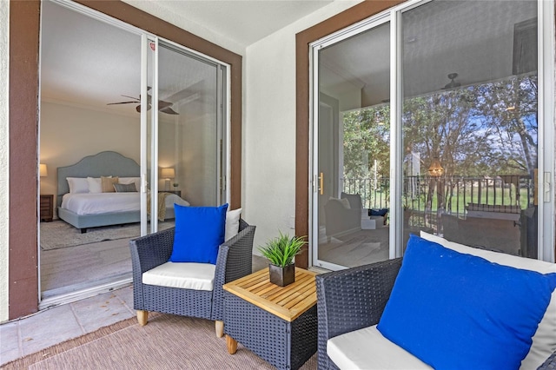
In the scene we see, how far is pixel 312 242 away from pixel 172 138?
6.48 feet

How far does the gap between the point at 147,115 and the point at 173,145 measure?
0.40 metres

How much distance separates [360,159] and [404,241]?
0.85 m

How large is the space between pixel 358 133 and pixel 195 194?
2.00m

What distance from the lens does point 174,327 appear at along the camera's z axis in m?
1.85

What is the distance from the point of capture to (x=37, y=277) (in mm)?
2035

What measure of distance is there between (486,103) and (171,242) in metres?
2.58

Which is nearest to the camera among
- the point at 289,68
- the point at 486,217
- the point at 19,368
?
the point at 19,368

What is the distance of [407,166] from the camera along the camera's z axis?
2.26 metres

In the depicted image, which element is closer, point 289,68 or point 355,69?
point 355,69

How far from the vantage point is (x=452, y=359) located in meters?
0.85

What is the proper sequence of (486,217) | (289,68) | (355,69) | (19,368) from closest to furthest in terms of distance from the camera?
(19,368) → (486,217) → (355,69) → (289,68)

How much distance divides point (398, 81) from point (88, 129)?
243 inches

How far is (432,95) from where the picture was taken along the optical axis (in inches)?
83.3

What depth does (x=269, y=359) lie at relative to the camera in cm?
133

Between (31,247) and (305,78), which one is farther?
(305,78)

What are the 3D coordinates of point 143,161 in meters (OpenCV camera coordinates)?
(-1.40, -0.25, 2.73)

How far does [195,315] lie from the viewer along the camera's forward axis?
173 cm

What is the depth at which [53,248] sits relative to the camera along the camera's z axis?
3580mm

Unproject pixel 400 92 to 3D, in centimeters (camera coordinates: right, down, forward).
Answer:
(108, -82, 230)

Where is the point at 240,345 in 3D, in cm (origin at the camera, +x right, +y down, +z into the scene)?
(-24, 102, 165)

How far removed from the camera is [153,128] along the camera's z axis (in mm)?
2768

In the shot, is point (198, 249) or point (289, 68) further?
point (289, 68)
